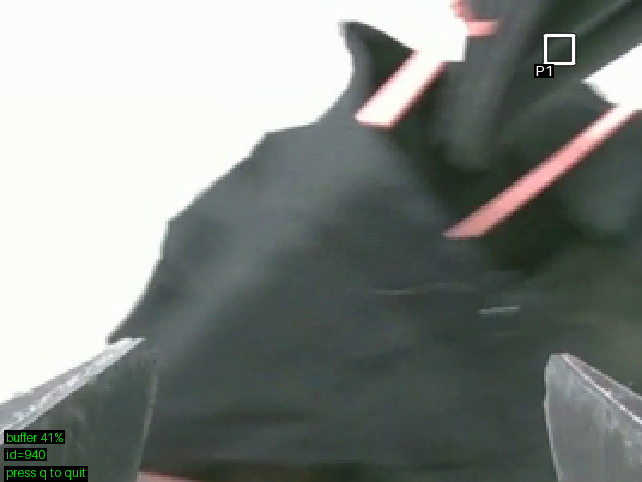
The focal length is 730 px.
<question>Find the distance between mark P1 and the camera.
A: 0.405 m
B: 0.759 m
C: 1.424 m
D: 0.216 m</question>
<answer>D</answer>
